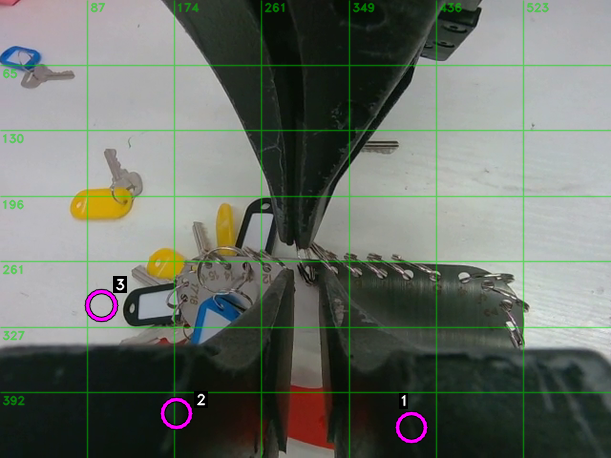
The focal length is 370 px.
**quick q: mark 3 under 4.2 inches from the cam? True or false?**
false

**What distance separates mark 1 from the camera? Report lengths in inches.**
1.2 inches

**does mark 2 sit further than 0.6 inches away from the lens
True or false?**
true

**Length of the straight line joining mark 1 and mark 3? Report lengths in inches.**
9.4 inches

